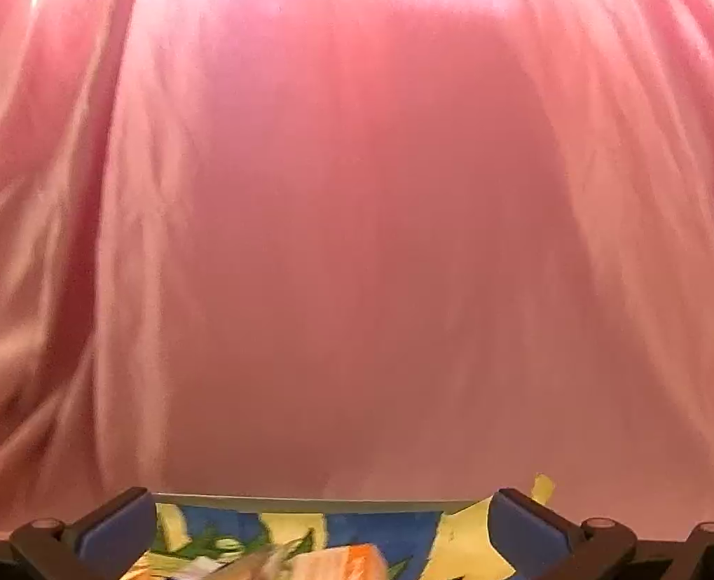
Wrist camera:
The spot at 431,40 has a depth from the camera of 48.4 cm.
Looking through the camera, the spot at 535,330 is about 46.7 cm away.
The spot at 371,404 appears at a camera distance of 44.6 cm.
The spot at 577,48 lies at roughly 44.2 cm from the camera.
The estimated depth of the spot at 72,56 from the camera is 46.6 cm.
The distance from the camera to the spot at 441,148 is 47.6 cm.
Along the camera's viewing axis, the spot at 599,60 is 42.4 cm out.
